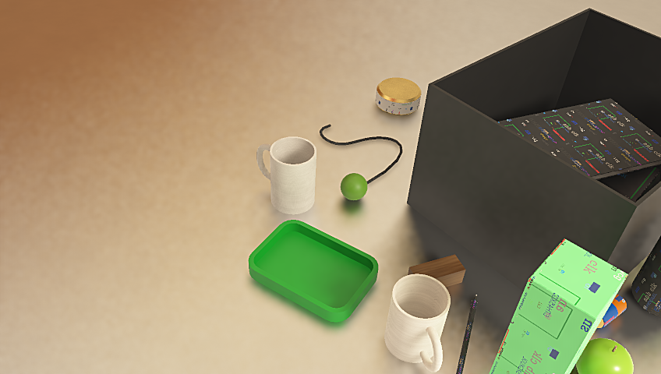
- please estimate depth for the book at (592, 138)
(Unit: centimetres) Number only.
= 87.8
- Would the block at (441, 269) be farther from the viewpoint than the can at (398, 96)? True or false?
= False
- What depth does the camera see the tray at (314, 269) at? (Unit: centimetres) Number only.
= 83.0
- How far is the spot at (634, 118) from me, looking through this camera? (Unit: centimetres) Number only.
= 91.5
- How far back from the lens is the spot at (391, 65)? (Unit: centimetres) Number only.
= 126.3
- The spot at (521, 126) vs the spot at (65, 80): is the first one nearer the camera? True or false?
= True
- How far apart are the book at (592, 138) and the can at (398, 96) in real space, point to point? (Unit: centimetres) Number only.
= 36.1
